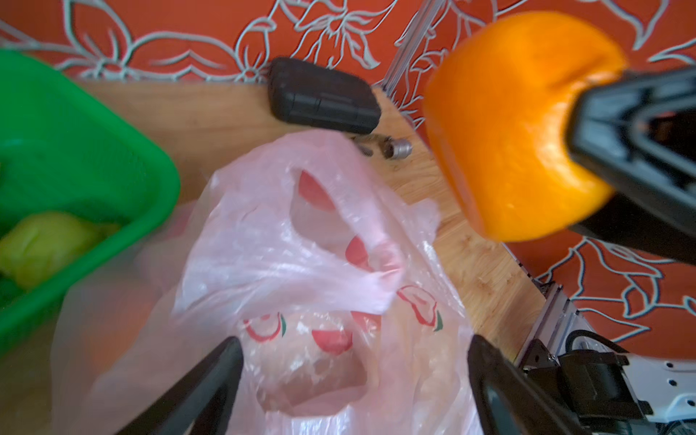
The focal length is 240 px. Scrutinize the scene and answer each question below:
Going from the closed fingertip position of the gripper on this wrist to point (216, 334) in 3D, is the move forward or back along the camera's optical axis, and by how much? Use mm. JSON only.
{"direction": "forward", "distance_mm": 60}

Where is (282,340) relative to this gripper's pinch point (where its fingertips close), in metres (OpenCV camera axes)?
(-0.089, 0.104, 0.213)

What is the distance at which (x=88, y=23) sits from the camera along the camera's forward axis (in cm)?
35.9

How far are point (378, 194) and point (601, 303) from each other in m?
0.69

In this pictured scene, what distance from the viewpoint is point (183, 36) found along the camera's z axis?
1.422ft

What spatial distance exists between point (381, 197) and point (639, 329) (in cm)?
71.9

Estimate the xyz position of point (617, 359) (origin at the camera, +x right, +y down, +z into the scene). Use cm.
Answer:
(34.9, 18.7, 32.3)

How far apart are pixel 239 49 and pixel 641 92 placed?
605 millimetres

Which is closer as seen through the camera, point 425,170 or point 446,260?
point 446,260

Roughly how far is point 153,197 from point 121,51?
32.1 cm

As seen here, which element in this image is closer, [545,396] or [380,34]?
[545,396]

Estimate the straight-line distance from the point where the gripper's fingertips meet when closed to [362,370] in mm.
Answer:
273

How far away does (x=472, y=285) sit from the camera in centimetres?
49.5

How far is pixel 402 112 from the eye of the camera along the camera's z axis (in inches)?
33.11

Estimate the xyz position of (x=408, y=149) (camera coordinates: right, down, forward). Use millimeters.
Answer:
(134, -135, 593)

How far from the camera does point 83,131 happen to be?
0.28 metres

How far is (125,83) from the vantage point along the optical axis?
405 mm

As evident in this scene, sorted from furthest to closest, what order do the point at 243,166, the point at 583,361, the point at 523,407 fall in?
the point at 583,361, the point at 243,166, the point at 523,407

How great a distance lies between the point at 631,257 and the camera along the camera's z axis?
0.51 m

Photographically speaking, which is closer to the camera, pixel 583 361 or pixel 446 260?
pixel 583 361

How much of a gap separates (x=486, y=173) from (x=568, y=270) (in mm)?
730

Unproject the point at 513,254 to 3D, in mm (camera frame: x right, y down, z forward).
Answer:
(449, 119, 684)

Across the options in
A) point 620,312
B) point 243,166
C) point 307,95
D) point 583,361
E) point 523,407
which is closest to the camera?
point 523,407

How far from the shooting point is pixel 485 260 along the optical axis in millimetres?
553

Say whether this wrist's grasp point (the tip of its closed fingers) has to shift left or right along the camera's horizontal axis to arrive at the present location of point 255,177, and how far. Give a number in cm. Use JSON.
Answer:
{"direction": "left", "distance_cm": 6.6}

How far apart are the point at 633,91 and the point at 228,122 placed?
510 mm

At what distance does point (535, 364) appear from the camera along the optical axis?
1.460ft
